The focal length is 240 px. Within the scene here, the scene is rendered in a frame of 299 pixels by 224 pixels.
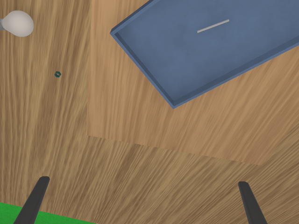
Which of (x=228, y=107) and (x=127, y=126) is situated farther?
(x=127, y=126)

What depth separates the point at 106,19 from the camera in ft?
1.202

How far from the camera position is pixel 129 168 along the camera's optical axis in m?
0.602

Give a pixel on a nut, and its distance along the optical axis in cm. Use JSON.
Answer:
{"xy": [56, 75], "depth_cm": 43.4}

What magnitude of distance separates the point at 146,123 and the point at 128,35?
190mm

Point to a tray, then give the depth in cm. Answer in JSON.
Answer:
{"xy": [208, 51], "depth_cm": 38.9}

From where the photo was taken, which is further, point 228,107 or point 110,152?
point 110,152

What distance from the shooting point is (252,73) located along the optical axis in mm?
414

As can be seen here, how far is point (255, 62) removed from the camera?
0.386 meters

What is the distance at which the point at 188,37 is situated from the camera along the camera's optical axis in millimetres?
376

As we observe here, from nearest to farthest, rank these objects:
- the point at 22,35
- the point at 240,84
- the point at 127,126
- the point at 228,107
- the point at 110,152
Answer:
1. the point at 22,35
2. the point at 240,84
3. the point at 228,107
4. the point at 127,126
5. the point at 110,152

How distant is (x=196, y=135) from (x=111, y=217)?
17.48 inches

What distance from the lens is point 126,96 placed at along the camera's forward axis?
0.458 meters

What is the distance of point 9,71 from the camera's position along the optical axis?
43.5cm

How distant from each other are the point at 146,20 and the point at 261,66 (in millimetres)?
206

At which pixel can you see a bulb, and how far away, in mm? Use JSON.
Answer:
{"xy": [17, 23], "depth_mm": 342}

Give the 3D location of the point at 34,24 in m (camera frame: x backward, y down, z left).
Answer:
(-0.377, -0.137, 0.180)

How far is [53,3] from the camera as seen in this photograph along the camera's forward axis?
35.6 centimetres

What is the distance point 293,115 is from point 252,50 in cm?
17.8

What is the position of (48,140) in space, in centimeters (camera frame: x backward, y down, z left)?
(-55.0, 6.5, 23.0)
